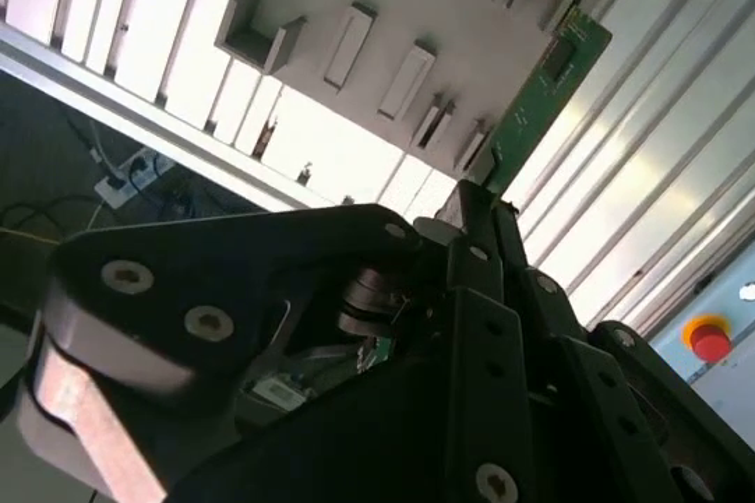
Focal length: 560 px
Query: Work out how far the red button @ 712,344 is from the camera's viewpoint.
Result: 431 mm
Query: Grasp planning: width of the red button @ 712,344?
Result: 28 mm
